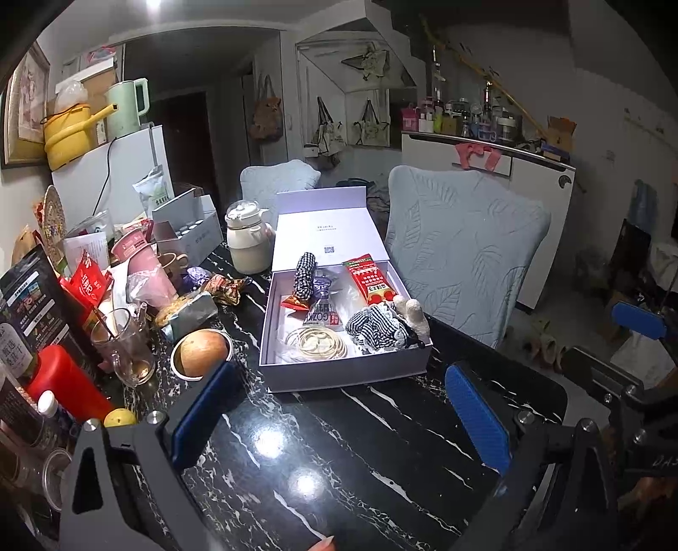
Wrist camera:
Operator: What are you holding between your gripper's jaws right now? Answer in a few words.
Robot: Nothing; the jaws are empty.
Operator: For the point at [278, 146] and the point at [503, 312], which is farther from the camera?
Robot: the point at [278, 146]
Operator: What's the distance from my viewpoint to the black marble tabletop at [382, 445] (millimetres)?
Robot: 259 millimeters
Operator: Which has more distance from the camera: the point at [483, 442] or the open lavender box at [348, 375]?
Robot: the open lavender box at [348, 375]
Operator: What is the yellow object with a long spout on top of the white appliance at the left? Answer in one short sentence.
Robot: It is a yellow watering can or kettle.
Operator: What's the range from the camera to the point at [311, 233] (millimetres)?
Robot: 559 millimeters
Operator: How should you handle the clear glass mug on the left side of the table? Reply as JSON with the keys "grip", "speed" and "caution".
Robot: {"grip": "gentle but secure, around the body or handle", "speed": "slow", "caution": "it is breakable and surrounded by clutter, so avoid knocking it and keep it upright"}
